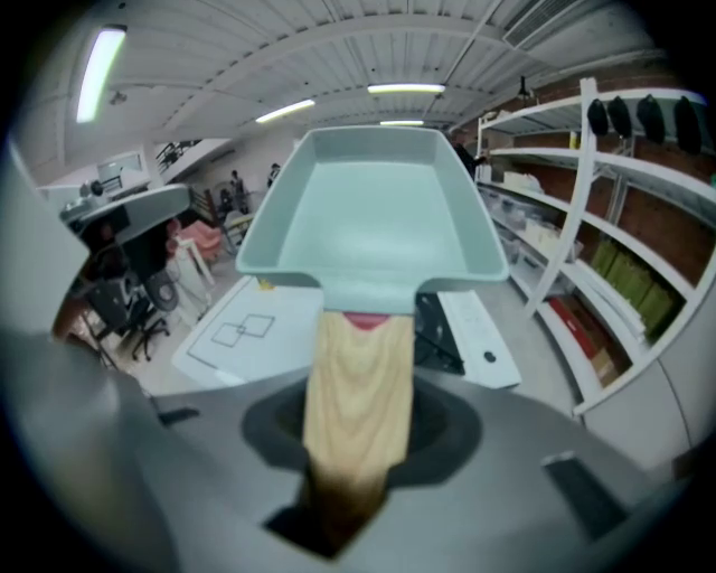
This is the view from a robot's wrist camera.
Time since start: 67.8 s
Along the viewing direction, how far away is the surface at column 257, row 162? (in feet)
14.4
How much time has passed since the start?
67.8 seconds have passed since the start.
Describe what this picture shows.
A gripper holds a scoop-shaped object by its wooden handle above a white table, in a workshop-like room with shelves along the right side.
The surface at column 511, row 246 closer than 3 feet to the lens?
no
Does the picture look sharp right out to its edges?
No, it gets blurry and dark towards the edges.
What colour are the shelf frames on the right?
White
Tell me the distance from the viewpoint to the point @ column 444, row 332. (in feet)
0.8
